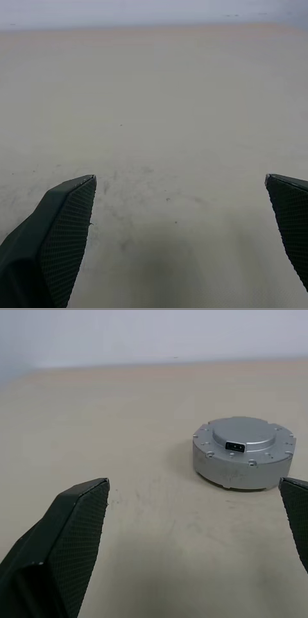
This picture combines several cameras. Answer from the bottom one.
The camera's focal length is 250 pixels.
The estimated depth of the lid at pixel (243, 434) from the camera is 19.6 centimeters.
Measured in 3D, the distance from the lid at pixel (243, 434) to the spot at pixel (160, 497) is 8.2 centimeters.
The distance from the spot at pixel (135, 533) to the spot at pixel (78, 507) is 10.2 centimeters.
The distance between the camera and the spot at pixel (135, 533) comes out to 16.9 centimeters.
